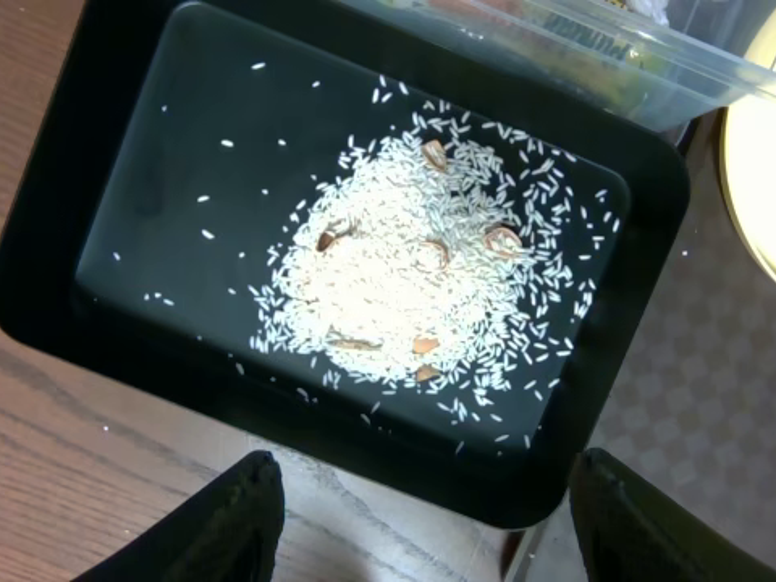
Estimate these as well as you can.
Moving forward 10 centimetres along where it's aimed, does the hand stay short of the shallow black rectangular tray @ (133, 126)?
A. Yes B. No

A

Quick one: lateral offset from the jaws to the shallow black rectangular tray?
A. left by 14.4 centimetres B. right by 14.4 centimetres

A

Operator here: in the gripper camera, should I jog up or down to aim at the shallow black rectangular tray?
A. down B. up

B

